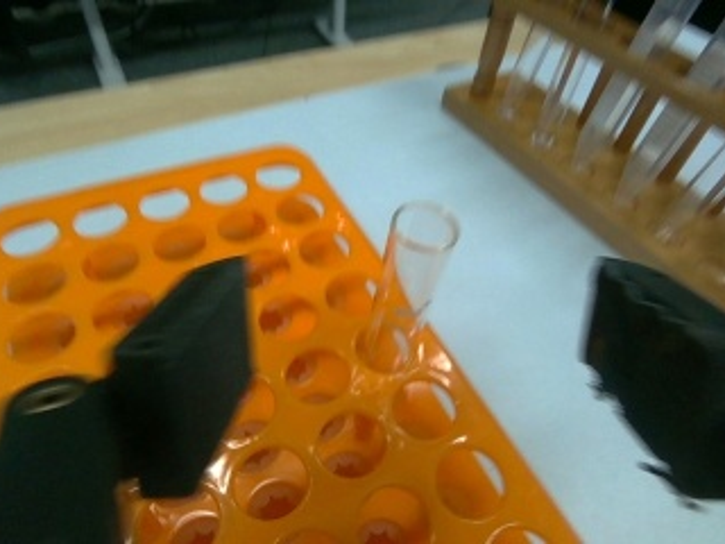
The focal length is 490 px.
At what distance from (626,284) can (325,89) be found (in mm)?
335

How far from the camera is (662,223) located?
0.250 m

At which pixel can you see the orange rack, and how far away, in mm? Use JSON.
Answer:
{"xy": [78, 295], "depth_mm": 155}

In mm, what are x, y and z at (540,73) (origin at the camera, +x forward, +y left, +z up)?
(382, -140, 156)

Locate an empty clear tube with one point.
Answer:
(408, 282)

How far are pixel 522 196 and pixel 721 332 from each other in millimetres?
222

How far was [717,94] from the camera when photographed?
0.198 metres

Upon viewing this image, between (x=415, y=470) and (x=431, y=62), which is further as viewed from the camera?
(x=431, y=62)

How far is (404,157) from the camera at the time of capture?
0.295 metres

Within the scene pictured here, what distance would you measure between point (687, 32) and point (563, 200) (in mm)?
324

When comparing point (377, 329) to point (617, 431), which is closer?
point (377, 329)

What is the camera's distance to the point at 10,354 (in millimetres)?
140

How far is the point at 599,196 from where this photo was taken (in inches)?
10.30

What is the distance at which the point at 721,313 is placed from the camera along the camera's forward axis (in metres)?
0.075

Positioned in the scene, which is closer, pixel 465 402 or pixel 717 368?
pixel 717 368

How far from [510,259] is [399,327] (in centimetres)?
13.4

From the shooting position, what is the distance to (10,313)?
149mm

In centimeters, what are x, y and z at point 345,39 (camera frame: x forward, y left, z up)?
(170.5, 5.8, 80.5)

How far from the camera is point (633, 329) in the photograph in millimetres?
81
